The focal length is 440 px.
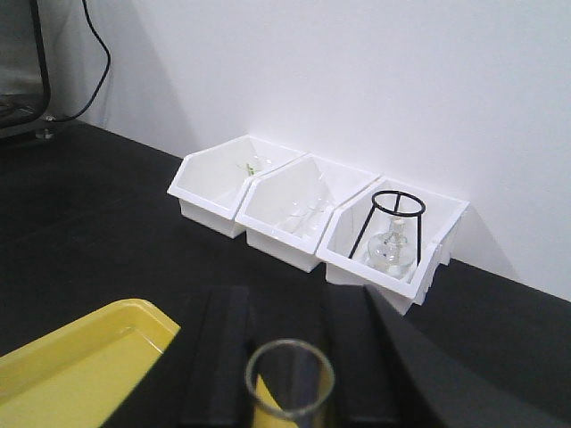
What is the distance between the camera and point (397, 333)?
0.307ft

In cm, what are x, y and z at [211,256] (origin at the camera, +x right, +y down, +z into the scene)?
(-12.5, 9.3, 73.5)

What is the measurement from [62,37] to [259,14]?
2.081 feet

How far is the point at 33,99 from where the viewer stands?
1087mm

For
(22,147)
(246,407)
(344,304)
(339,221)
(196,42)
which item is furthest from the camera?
(22,147)

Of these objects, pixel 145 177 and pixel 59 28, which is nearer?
pixel 145 177

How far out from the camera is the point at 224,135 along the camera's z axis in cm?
100.4

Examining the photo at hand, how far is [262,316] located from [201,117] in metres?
0.568

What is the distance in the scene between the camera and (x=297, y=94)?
861mm

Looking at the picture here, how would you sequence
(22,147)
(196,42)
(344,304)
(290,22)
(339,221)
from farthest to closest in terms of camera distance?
(22,147), (196,42), (290,22), (339,221), (344,304)

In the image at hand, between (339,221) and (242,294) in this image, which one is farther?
(339,221)

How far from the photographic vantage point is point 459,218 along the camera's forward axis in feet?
2.282

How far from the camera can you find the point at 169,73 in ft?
3.389

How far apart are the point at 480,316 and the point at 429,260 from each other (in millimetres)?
141

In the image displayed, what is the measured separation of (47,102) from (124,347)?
80.4 cm

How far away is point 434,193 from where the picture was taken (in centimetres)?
77.4

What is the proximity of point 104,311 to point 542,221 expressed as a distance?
65.0 centimetres

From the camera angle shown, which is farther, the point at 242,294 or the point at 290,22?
the point at 290,22

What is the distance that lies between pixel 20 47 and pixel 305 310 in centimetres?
90.3

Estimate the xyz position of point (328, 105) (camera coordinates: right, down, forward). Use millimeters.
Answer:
(80, -179, 833)

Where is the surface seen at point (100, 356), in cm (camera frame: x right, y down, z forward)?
(-22.3, 18.7, 53.3)

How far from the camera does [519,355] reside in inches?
23.33

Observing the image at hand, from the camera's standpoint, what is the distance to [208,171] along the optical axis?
86.5 centimetres
